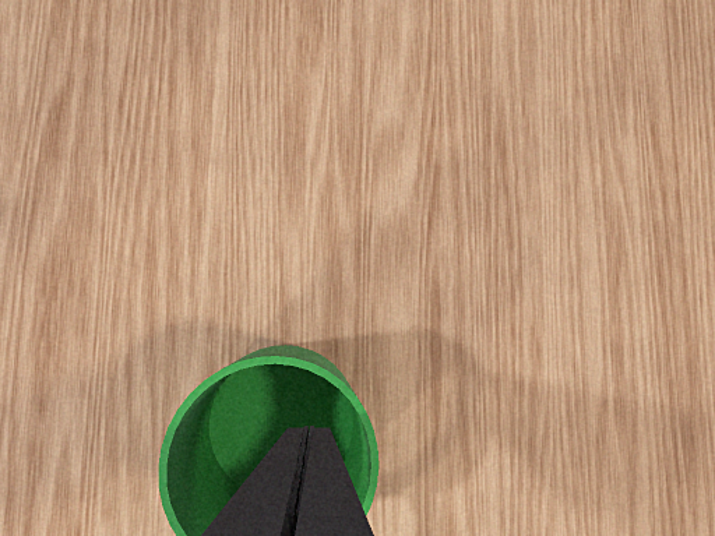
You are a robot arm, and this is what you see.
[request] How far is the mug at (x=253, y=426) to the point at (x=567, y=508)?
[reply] ~0.182 m.
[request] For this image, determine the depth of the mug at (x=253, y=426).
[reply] ~0.255 m.
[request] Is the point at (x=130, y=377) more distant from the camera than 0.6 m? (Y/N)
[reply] N.
